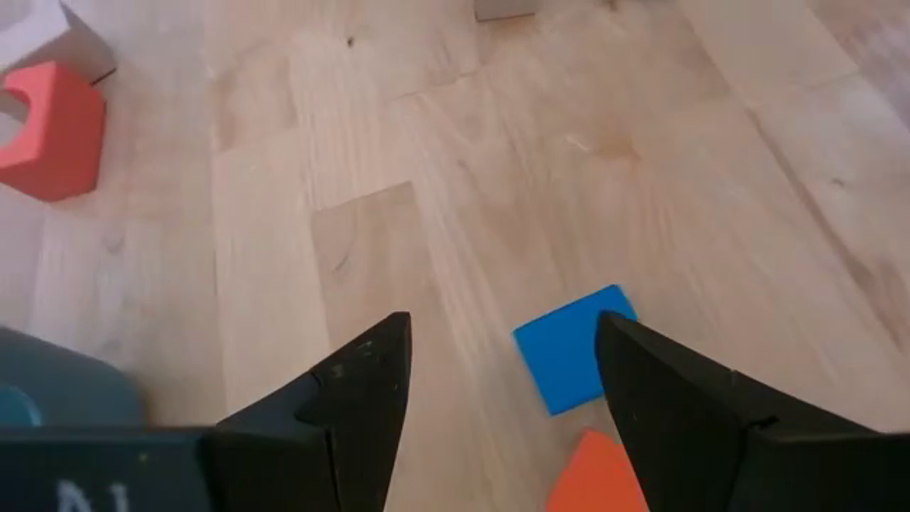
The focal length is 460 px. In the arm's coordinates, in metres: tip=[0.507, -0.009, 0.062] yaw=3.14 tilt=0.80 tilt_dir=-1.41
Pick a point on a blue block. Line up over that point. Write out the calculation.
Blue block: at (577, 366)
Spot straight below the gripper: (516, 384)
Offset right in the picture: about 0.020 m
Offset up in the picture: about 0.000 m
Picture right, in the arm's axes = (cos(yaw), sin(yaw)) = (cos(3.14), sin(3.14)) = (-1.000, 0.002)
Picture up, in the arm's axes = (-sin(yaw), cos(yaw)) = (-0.002, -1.000)
Move = offset right * picture right + offset up * picture up = 0.020 * (-1.000, 0.002) + 0.000 * (-0.002, -1.000) = (-0.020, 0.000) m
Target = tip + move = (0.507, -0.009) + (-0.020, 0.000) = (0.487, -0.009) m
Length of the move = sqrt((-0.020)^2 + 0.000^2) = 0.02000 m
Lined up already (within 0.02 m)? 0.02000 >= 0.02, so no
